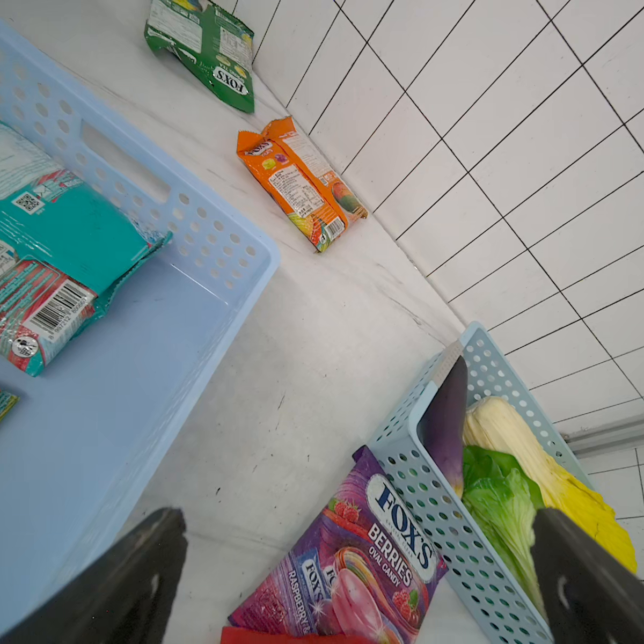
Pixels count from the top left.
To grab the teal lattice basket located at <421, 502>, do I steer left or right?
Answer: right
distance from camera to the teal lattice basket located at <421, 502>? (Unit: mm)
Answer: 330 millimetres
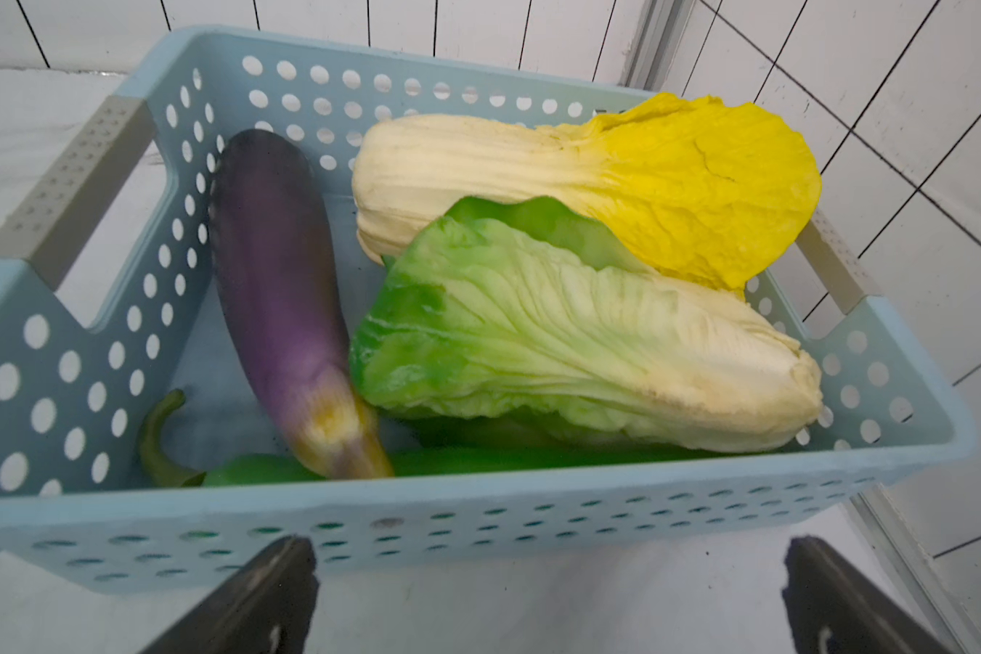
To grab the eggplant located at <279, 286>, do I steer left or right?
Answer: left
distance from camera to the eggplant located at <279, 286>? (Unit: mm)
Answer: 175 millimetres
